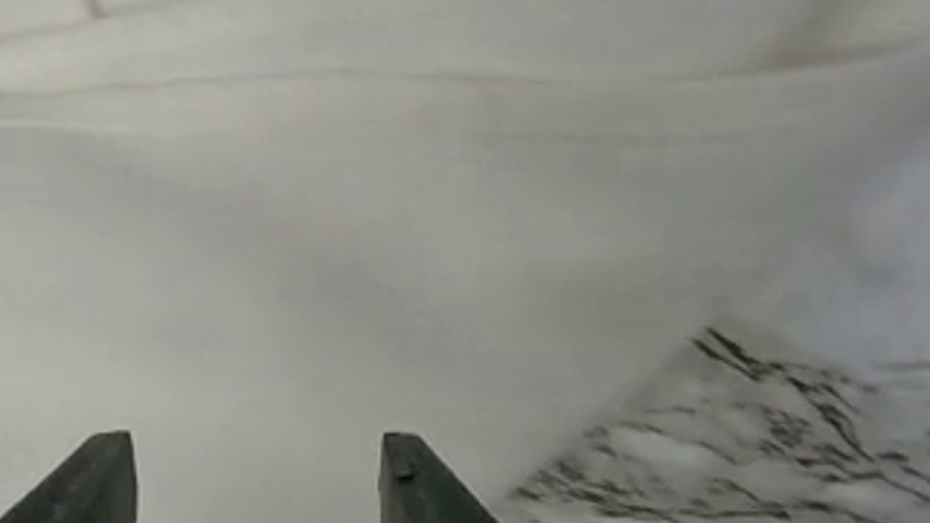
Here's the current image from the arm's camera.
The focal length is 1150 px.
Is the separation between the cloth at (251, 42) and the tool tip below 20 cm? yes
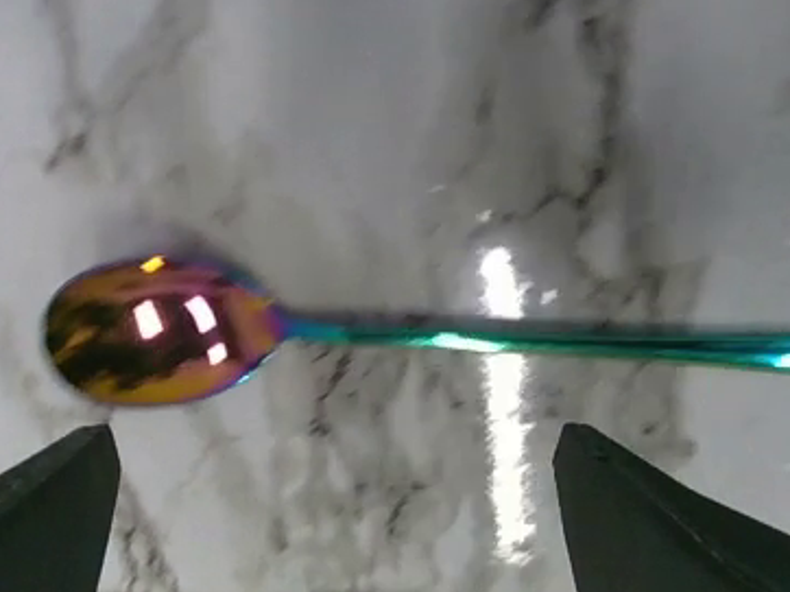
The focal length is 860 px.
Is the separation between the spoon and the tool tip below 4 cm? no
